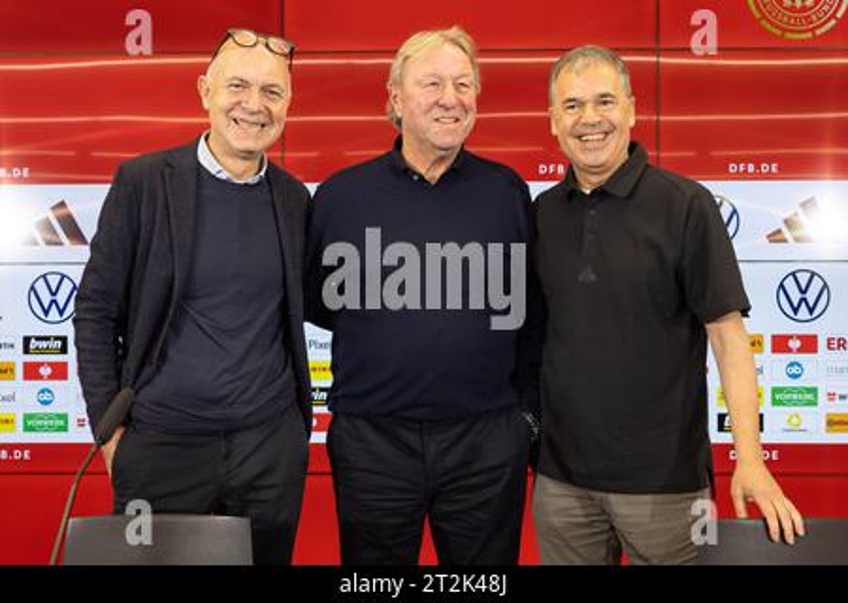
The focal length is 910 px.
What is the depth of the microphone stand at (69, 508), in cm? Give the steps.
Opposite edges: (94, 444), (50, 565)
Actual size across the line of sight ≈ 19.2 cm
Size in the image = √((94 - 50)² + (565 - 444)²) = 129 px
Depth = focal length · actual size / size in the image = 910 · 19.2 / 129 = 135.4 cm
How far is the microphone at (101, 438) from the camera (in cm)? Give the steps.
Opposite edges: (131, 387), (49, 560)
Actual size across the line of sight ≈ 32.9 cm
Size in the image = √((131 - 49)² + (560 - 387)²) = 191 px
Depth = focal length · actual size / size in the image = 910 · 32.9 / 191 = 156.7 cm
